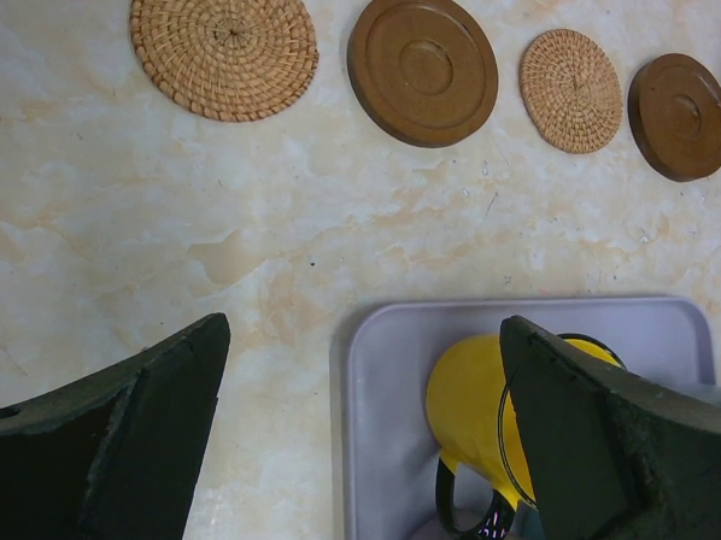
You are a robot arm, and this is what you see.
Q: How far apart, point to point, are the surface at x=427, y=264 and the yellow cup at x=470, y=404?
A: 9.9 centimetres.
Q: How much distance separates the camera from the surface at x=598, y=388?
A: 8.8 centimetres.
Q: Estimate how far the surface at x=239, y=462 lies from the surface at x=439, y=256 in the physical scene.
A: 17.5 centimetres.
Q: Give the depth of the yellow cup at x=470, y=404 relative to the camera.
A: 24.5 centimetres.
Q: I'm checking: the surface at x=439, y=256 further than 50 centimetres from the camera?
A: No.
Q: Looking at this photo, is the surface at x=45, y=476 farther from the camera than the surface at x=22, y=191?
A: No.
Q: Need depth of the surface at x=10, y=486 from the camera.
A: 6.0 centimetres.
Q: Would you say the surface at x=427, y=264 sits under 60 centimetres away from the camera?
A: Yes.
